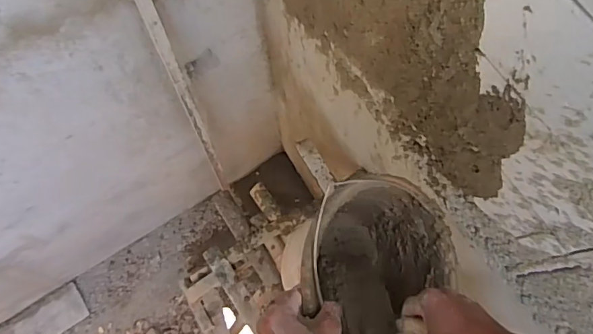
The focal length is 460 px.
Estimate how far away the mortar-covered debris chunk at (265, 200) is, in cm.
162.3
